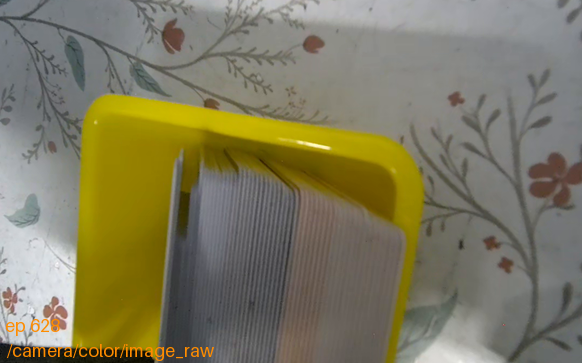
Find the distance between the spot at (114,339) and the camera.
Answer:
12.1 cm
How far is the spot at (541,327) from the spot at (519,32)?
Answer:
7.7 cm
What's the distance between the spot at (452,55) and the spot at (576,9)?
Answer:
3.1 cm
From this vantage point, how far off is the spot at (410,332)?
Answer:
11.4 cm
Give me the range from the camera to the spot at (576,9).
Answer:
8.9 cm
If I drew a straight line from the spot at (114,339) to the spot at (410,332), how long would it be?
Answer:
9.5 cm
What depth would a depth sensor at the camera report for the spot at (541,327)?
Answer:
9.8 cm
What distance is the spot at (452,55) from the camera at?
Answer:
10.2 cm
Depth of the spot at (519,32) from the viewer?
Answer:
9.5 cm
